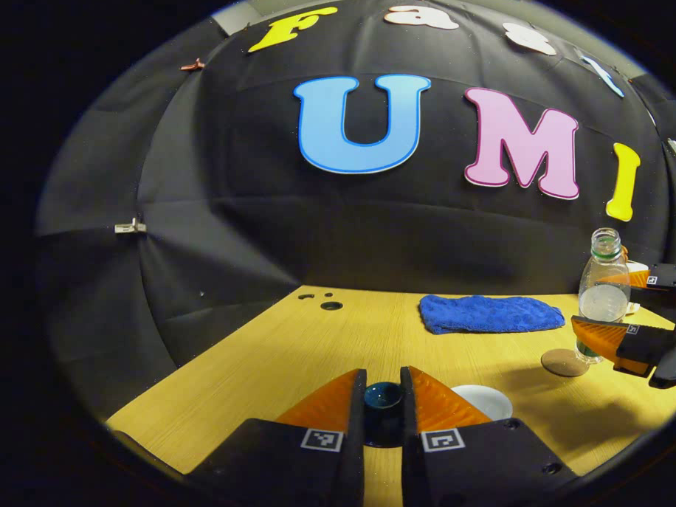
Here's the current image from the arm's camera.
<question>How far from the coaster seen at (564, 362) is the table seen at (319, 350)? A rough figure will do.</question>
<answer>Best guess: 0.41 m.</answer>
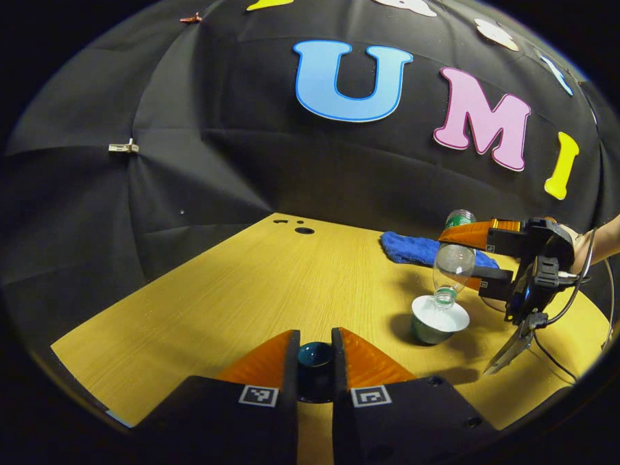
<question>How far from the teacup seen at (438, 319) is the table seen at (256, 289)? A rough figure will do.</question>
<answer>Best guess: 0.25 m.</answer>
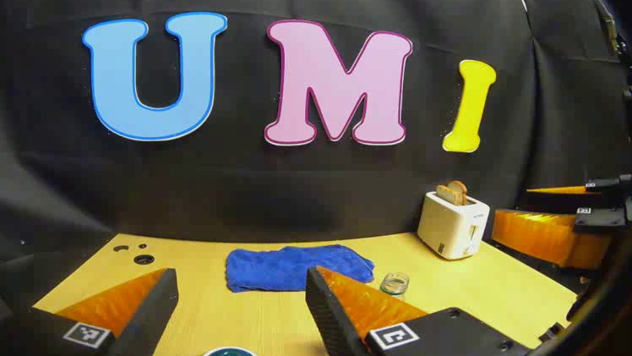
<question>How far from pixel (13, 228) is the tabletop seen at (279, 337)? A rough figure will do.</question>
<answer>Best guess: 0.76 m.</answer>
